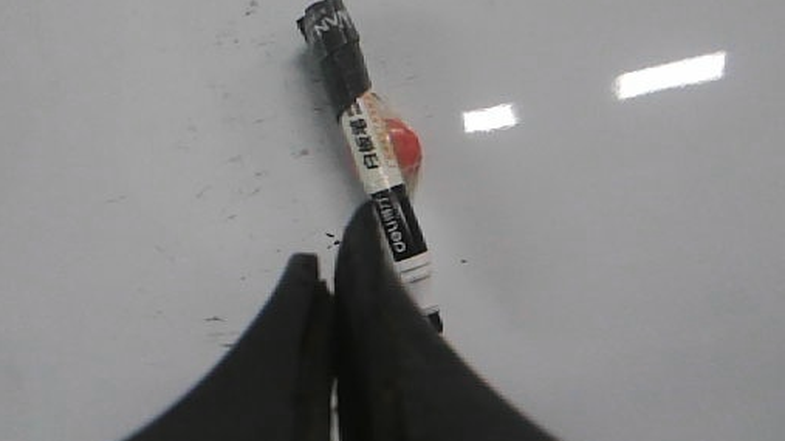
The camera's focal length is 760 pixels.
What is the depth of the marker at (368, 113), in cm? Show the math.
Actual size ≈ 11.7 cm
Endpoints: (323, 0), (431, 269)
Size in pixels = sqrt((431 - 323)^2 + (269 - 0)^2) = 290 px
Distance from the camera = focal length * actual size / size in pixels = 760 * 11.7 / 290 = 30.7 cm
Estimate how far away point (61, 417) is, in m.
0.33
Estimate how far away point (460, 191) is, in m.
0.32
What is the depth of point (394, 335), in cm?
9.0
